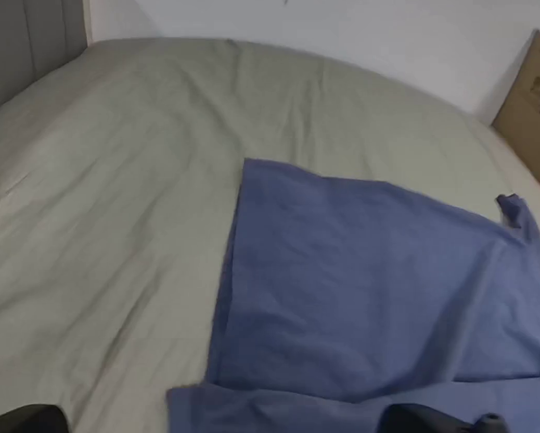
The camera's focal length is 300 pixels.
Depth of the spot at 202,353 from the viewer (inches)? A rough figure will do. 7 inches
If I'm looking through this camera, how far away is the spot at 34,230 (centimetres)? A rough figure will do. 21 centimetres
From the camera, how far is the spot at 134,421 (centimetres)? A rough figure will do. 13 centimetres
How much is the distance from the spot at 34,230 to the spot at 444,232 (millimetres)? 447 millimetres
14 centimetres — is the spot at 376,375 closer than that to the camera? nope
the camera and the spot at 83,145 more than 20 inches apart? nope
